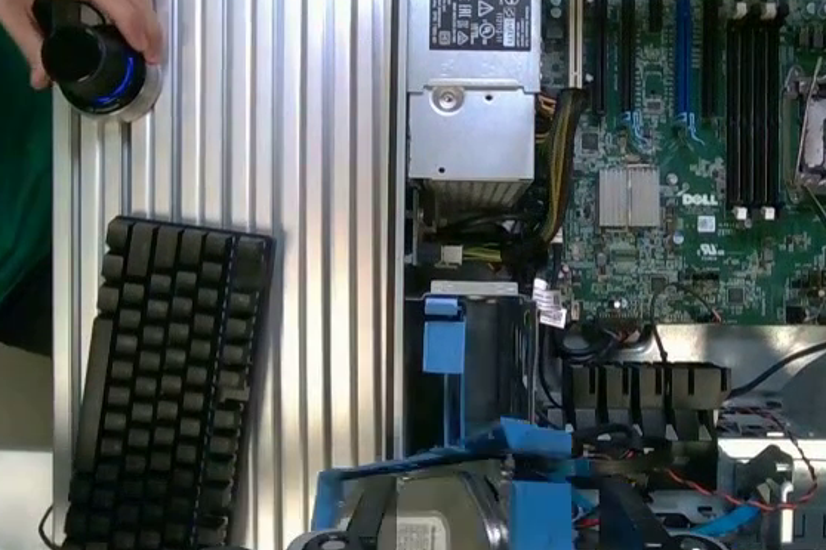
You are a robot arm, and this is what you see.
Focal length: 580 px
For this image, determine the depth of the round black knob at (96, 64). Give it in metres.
About 0.393 m from the camera.
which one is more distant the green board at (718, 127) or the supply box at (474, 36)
The green board is further away.
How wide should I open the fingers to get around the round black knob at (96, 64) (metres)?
My estimate is 0.060 m.
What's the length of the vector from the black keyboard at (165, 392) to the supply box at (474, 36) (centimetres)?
About 32.8 cm, straight-line.
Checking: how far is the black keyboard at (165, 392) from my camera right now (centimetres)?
41.8 cm from the camera.
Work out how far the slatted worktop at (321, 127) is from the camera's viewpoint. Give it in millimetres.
About 453 mm.
